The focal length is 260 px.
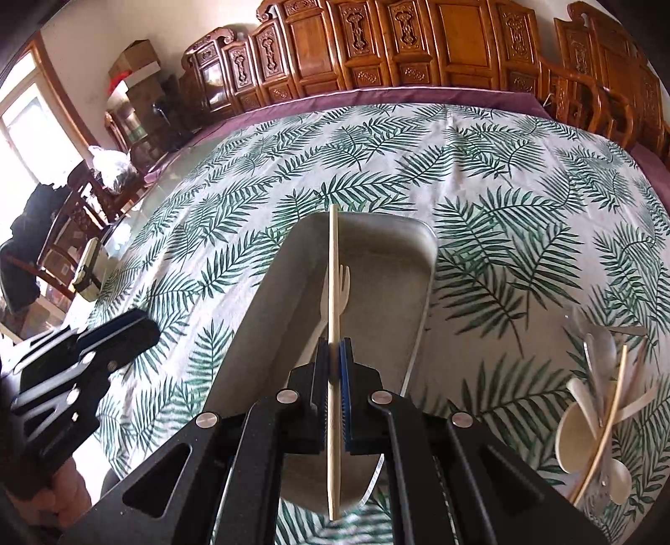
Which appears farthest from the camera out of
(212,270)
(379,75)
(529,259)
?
(379,75)

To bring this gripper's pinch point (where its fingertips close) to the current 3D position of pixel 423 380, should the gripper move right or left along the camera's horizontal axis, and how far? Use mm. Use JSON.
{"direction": "right", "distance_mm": 65}

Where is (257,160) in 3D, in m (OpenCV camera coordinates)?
(-0.148, -0.239, 0.450)

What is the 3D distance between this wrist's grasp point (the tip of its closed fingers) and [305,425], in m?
0.06

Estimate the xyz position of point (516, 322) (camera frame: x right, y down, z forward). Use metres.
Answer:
(0.150, 0.032, 0.172)

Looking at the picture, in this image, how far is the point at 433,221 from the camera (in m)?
0.25

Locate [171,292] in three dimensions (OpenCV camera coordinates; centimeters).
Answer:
(-22.5, 1.4, 30.7)

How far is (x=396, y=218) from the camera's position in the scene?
0.636 feet

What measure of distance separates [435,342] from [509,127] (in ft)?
1.41

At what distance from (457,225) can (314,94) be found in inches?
47.45

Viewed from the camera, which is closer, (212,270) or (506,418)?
(506,418)

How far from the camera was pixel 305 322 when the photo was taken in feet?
0.74

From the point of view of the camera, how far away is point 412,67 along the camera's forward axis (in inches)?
30.59

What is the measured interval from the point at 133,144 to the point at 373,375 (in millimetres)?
1853

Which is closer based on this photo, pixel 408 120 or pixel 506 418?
pixel 506 418

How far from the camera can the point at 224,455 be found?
0.06 metres

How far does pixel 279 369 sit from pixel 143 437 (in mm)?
201

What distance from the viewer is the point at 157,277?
33.4cm

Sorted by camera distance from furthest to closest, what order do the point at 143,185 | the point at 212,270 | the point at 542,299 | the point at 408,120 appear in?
the point at 143,185 > the point at 408,120 > the point at 212,270 > the point at 542,299

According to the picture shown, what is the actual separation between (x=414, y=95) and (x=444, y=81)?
0.745ft

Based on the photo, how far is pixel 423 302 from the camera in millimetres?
204

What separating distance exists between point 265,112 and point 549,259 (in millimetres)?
1307

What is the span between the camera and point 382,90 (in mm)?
834

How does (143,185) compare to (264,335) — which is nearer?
(264,335)

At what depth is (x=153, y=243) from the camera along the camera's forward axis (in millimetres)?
407

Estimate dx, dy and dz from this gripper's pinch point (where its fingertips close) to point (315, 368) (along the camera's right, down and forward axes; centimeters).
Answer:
(-0.8, -0.3, -3.2)

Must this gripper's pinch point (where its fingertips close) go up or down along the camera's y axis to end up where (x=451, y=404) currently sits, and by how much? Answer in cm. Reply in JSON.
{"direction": "down", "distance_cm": 5.0}
